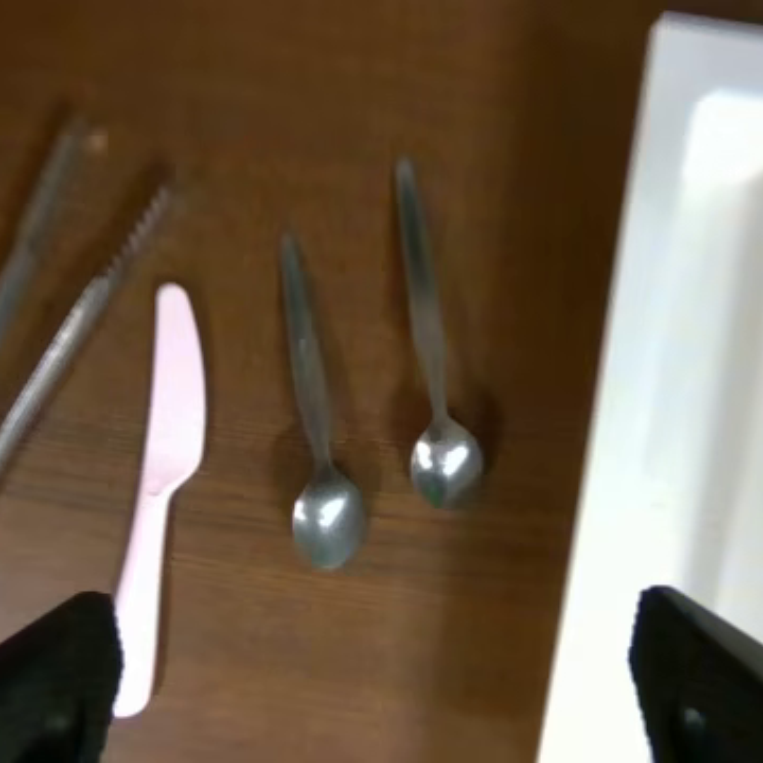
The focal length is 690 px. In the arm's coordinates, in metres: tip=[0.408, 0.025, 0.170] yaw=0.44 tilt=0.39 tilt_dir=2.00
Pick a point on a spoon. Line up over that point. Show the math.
Spoon: at (444, 467)
Spot straight below the gripper: (376, 437)
Error right in the image ≈ 0.027 m
Error up in the image ≈ -0.011 m
Image right, in the arm's axes = (cos(yaw), sin(yaw)) = (cos(0.44), sin(0.44)) = (0.905, 0.426)
Image up, in the arm's axes = (-sin(yaw), cos(yaw)) = (-0.426, 0.905)
Move = error right × image right + error up × image up = 0.027 × (0.905, 0.426) + (-0.011) × (-0.426, 0.905) = (0.029, 0.002) m
New position = tip + move = (0.408, 0.025) + (0.029, 0.002) = (0.437, 0.027) m
Distance to move = √(0.029² + 0.002²) = 0.029 m
Lined up to begin with (within 0.02 m)? 0.029 ≥ 0.02, so no
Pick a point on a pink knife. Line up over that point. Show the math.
Pink knife: at (174, 437)
Spot straight below the gripper: (376, 437)
Error right in the image ≈ -0.079 m
Error up in the image ≈ -0.001 m
Image right, in the arm's axes = (cos(yaw), sin(yaw)) = (cos(0.44), sin(0.44)) = (0.905, 0.426)
Image up, in the arm's axes = (-sin(yaw), cos(yaw)) = (-0.426, 0.905)
Move = error right × image right + error up × image up = -0.079 × (0.905, 0.426) + (-0.001) × (-0.426, 0.905) = (-0.071, -0.035) m
New position = tip + move = (0.408, 0.025) + (-0.071, -0.035) = (0.337, -0.010) m
Distance to move = √((-0.071)² + (-0.035)²) = 0.079 m
Lined up to begin with (within 0.02 m)? 0.079 ≥ 0.02, so no
